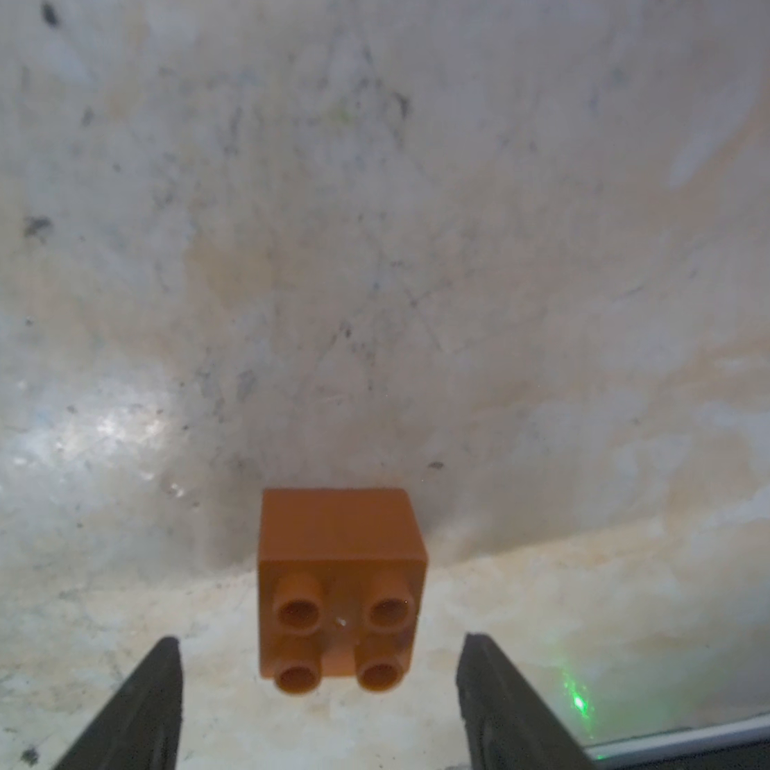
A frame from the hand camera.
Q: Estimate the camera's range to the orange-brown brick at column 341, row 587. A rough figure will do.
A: Roughly 9 cm
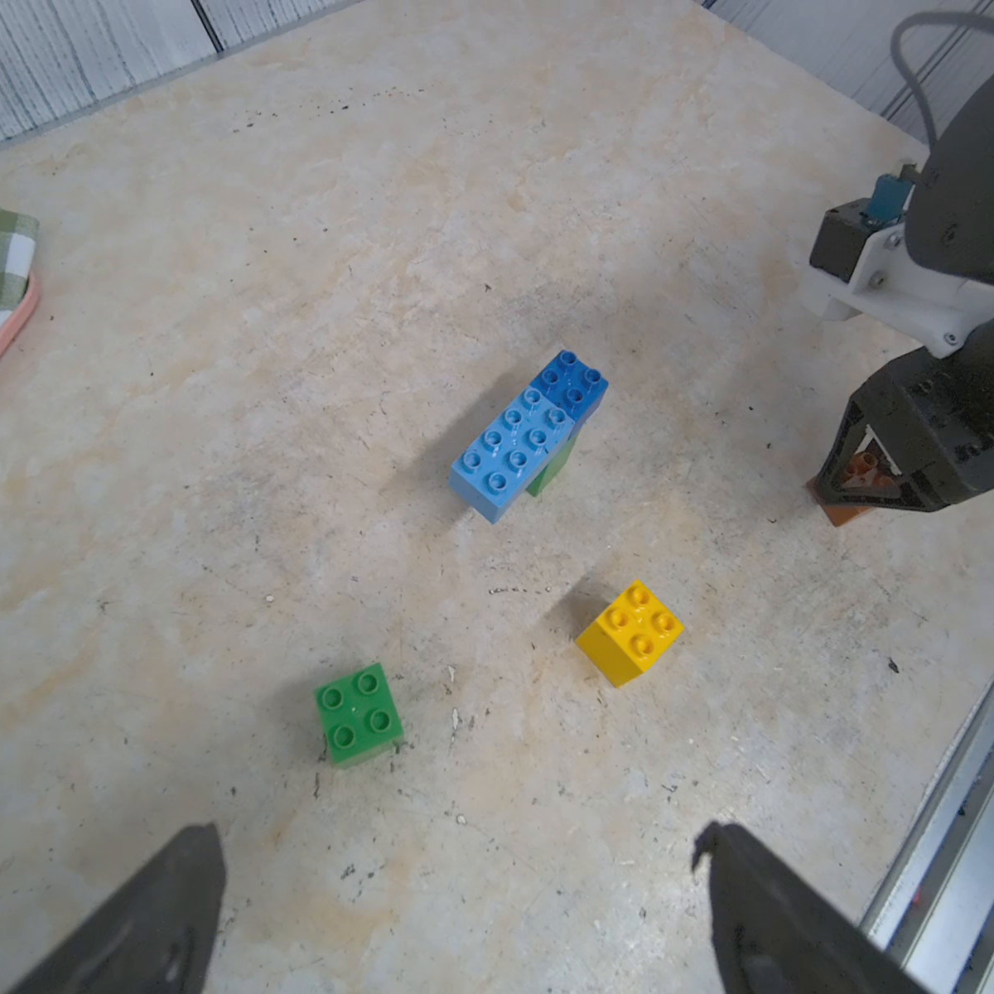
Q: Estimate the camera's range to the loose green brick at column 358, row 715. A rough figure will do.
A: Roughly 24 cm
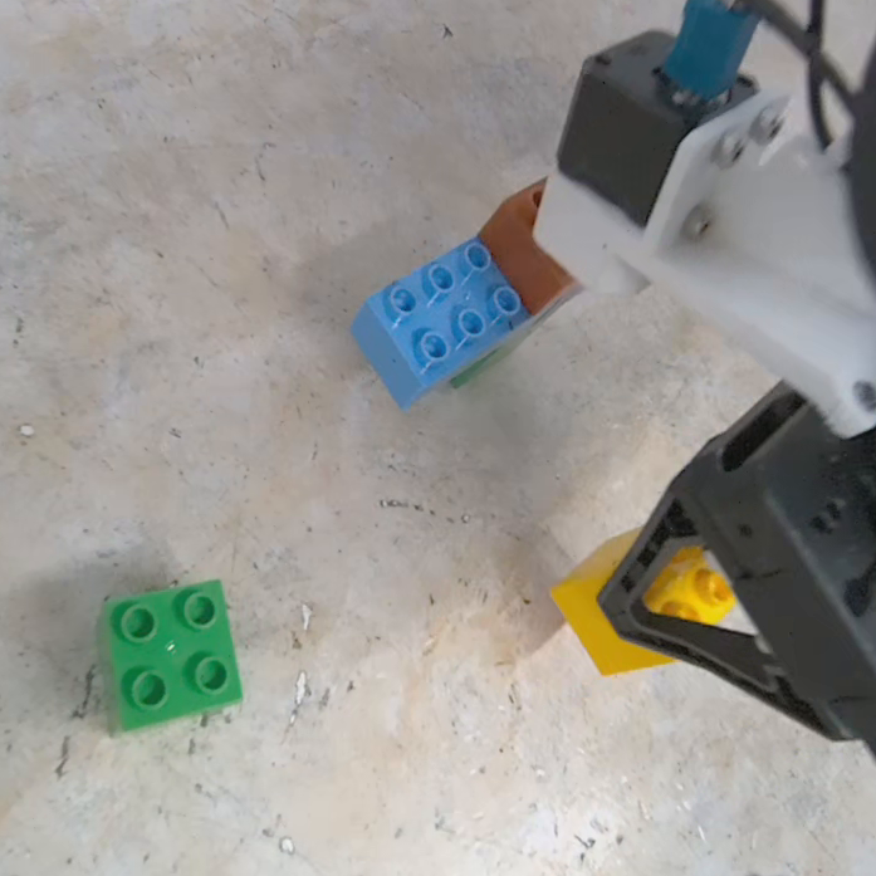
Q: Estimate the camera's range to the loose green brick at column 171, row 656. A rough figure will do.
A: Roughly 22 cm
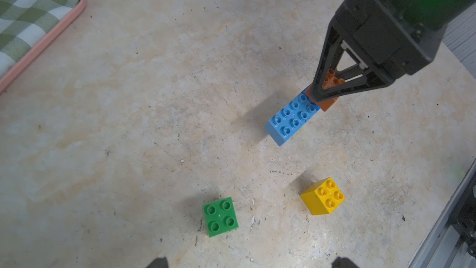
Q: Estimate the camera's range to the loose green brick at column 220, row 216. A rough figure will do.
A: Roughly 20 cm
